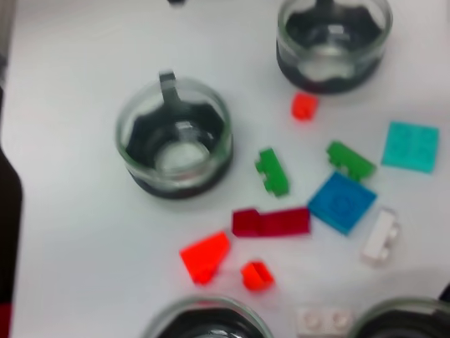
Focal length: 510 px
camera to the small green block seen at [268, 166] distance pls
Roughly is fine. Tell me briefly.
34 cm from the camera.
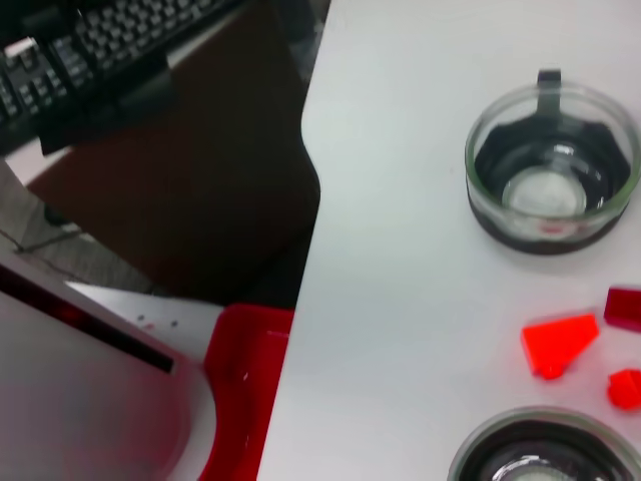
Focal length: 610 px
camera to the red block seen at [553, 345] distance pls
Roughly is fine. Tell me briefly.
27 cm from the camera.
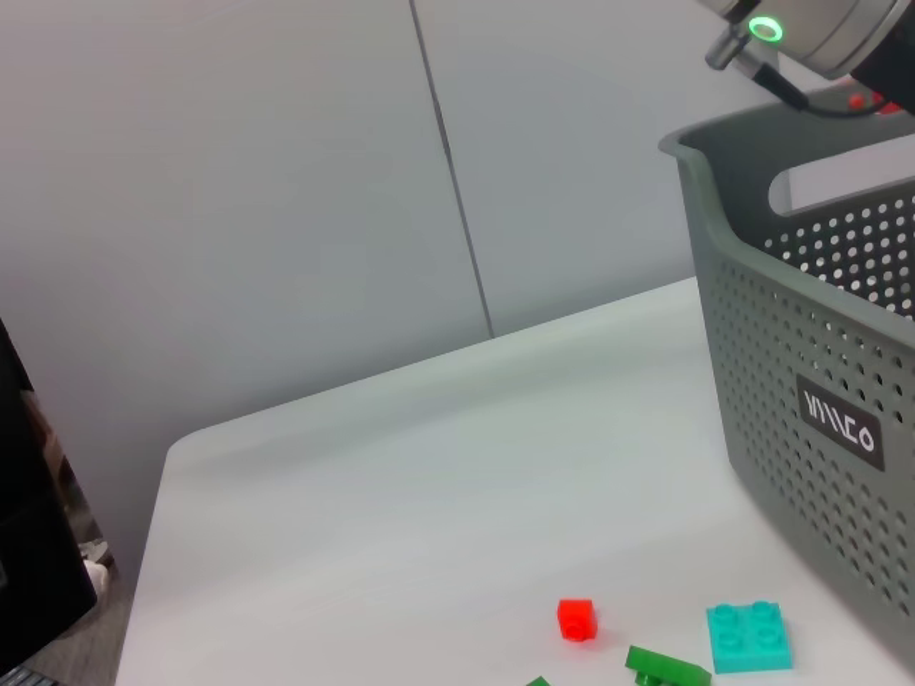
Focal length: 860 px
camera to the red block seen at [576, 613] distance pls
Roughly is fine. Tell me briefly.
40 cm from the camera.
